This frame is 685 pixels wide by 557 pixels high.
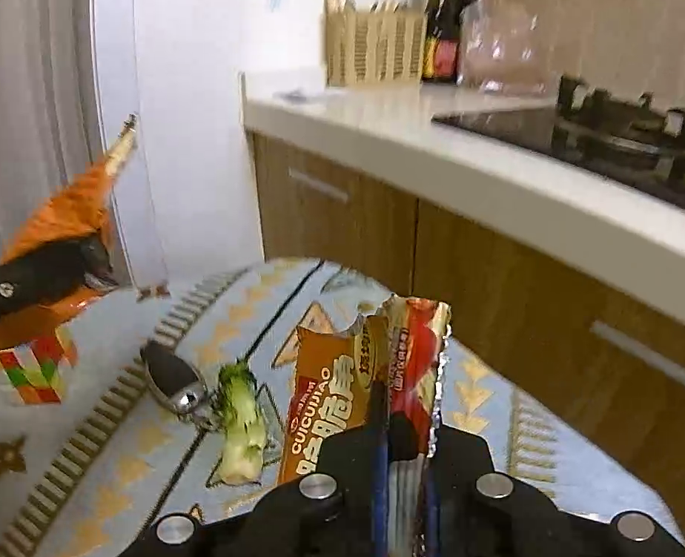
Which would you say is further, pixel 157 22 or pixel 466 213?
pixel 157 22

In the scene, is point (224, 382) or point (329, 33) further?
point (329, 33)

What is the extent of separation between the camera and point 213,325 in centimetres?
35.8

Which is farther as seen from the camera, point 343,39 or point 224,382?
point 343,39

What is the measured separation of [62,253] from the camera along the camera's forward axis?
15.3 cm

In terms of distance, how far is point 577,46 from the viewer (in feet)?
2.483

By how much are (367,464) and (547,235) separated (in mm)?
314

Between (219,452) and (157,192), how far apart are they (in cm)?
54.6

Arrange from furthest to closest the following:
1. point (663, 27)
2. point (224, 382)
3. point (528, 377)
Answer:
1. point (663, 27)
2. point (528, 377)
3. point (224, 382)

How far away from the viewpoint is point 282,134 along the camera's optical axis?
0.646m

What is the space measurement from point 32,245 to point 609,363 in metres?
0.406

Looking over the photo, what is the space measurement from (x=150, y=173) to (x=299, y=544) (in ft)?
2.341

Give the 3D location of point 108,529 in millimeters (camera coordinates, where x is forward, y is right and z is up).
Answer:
(213, -142, -142)

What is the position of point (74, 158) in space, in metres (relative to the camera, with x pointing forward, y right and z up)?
(0.867, -0.603, 0.263)

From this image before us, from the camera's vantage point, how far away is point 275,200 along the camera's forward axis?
75.4cm

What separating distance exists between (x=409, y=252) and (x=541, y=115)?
28.4cm

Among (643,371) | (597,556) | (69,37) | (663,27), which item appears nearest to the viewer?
(597,556)

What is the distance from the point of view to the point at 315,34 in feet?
2.398

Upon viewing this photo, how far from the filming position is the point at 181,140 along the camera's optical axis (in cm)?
68.3

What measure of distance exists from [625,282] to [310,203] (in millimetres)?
459

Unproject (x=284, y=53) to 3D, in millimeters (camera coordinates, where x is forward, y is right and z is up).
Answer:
(716, -109, 384)

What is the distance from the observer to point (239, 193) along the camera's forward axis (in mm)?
790

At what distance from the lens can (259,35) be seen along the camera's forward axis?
677mm
